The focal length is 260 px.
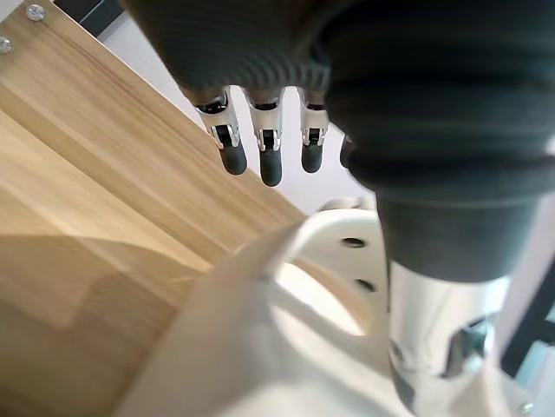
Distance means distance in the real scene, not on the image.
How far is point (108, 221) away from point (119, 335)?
0.198 ft

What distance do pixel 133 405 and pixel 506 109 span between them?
0.175 m

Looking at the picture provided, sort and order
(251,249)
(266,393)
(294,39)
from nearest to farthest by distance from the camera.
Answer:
(294,39) → (266,393) → (251,249)

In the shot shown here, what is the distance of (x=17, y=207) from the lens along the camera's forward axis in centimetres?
12.7

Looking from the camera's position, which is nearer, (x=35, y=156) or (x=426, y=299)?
(x=426, y=299)

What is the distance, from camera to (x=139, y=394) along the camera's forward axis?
12.8cm

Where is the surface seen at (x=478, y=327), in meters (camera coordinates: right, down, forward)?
(0.051, 0.029, 0.068)

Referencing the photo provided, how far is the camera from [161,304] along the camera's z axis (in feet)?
0.473

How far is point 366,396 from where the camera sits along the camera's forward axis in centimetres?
12.1

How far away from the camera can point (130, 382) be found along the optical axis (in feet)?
0.443

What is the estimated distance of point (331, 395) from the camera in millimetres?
118

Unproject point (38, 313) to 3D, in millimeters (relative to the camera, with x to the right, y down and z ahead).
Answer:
(-122, 48, 128)

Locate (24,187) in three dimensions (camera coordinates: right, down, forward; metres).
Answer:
(-0.128, -0.015, 0.128)

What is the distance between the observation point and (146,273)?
143mm

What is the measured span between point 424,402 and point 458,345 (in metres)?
0.029

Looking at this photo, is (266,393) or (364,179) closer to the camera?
(364,179)

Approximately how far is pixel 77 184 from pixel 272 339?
0.126 meters

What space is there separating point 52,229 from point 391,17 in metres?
0.165

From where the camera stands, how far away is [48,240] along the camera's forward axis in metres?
0.130

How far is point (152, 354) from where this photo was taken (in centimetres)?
13.9

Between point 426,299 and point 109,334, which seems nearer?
point 426,299

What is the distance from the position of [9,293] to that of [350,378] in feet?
0.563

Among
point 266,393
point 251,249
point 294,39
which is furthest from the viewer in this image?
point 251,249
